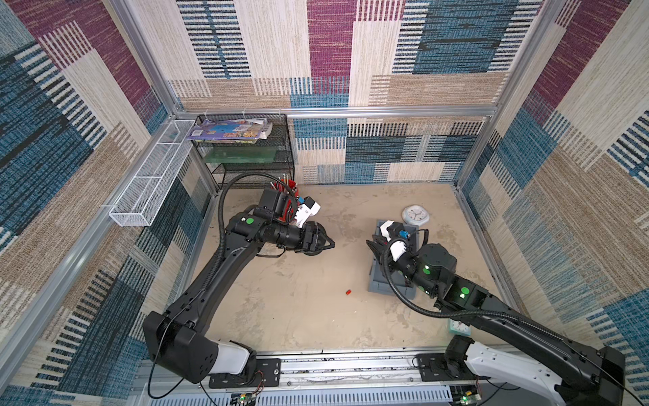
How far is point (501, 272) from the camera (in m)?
0.997
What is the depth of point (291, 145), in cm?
108.2
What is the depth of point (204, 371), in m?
0.441
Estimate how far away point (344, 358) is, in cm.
78.6
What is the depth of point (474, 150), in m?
1.093
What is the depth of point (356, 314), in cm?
86.0
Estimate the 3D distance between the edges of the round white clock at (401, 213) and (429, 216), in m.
0.116
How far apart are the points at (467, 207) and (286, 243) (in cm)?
95.9
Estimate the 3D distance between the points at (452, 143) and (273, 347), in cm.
105.1
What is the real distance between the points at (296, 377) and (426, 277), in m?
0.499
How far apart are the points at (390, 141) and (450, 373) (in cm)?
84.3
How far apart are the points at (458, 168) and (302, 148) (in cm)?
73.9
